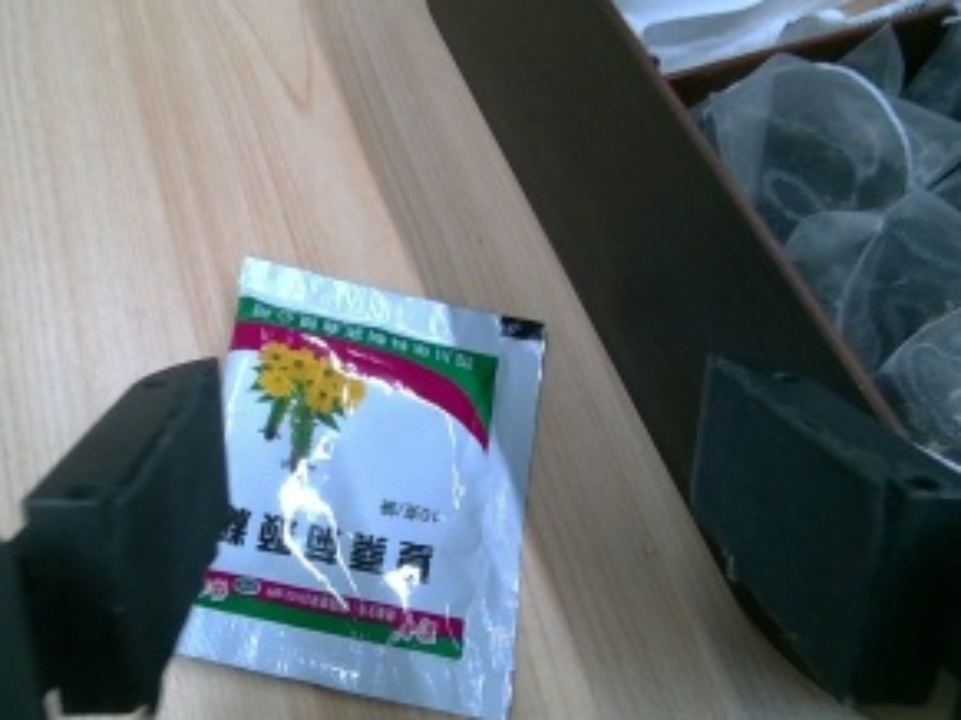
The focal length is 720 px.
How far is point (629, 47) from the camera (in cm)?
12.2
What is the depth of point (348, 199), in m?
0.180
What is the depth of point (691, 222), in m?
0.120
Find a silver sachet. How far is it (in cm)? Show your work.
Pixel: (364, 483)
Endpoints: (343, 688), (404, 296)
Size in the image = sqrt((404 - 343)**2 + (688 - 296)**2) = 397 px
Actual size ~ 8.3 cm
Depth = focal length * actual size / size in the image = 720 * 8.3 / 397 = 15.1 cm
